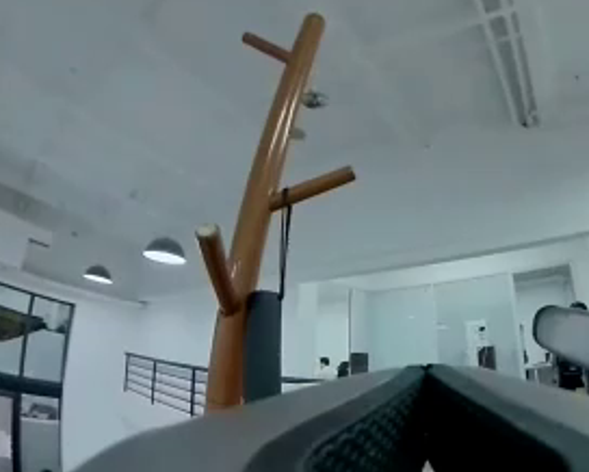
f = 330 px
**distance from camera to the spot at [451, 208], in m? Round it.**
approximately 2.91m

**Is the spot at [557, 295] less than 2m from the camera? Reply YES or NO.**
NO

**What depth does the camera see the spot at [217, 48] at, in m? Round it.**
approximately 2.73m

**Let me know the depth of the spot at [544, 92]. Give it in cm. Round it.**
approximately 215cm

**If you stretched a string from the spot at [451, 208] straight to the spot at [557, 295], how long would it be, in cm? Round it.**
approximately 241cm

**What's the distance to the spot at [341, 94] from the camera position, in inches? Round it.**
approximately 118in

